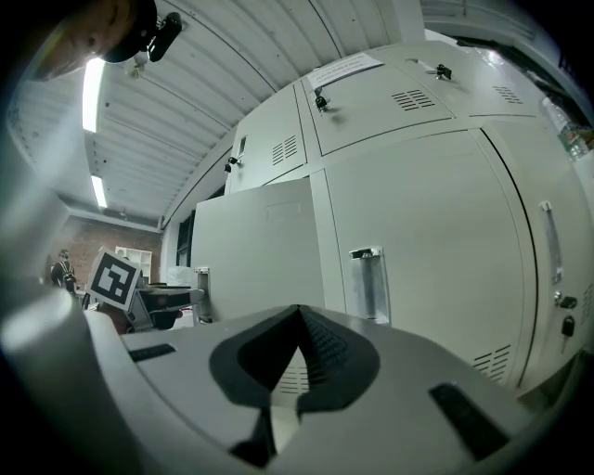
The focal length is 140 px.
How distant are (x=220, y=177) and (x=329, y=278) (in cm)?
233.7

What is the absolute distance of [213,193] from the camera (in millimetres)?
2221

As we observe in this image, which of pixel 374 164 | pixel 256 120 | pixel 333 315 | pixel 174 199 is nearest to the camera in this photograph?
pixel 333 315

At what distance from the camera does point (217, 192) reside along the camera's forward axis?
7.136 feet

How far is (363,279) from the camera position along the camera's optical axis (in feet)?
0.558

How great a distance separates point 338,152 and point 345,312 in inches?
10.11

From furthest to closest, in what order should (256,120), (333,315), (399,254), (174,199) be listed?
(174,199), (256,120), (399,254), (333,315)

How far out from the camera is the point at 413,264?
0.141 m

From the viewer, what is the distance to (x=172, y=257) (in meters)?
2.667

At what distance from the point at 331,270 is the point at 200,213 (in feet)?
0.954

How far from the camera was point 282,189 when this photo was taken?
9.68 inches

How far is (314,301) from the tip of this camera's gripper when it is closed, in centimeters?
10.4

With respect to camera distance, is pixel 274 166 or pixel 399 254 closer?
pixel 399 254

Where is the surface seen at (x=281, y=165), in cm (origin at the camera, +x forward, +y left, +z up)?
(28.7, 3.9, 16.0)

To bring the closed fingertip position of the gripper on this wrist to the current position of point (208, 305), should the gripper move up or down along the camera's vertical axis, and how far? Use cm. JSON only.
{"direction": "down", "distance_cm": 7.4}

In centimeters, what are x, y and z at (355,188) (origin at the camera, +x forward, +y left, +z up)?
(19.5, -8.4, 7.4)

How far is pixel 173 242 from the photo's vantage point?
277.3 centimetres

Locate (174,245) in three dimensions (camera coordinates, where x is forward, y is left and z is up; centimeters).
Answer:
(279.3, 307.0, -17.8)

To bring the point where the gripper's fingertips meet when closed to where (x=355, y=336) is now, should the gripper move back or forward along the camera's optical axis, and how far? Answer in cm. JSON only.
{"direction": "back", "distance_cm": 4.2}

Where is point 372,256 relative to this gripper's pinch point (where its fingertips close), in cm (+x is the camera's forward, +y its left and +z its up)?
(6.2, -10.2, 2.9)

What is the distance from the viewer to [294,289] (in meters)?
0.205

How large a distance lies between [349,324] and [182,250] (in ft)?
12.367

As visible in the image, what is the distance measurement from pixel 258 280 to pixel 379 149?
0.287 metres

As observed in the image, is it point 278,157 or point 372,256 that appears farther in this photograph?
point 278,157

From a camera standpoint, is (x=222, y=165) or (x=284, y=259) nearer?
(x=284, y=259)

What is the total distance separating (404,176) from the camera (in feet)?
0.522

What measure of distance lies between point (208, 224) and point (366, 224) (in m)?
0.288
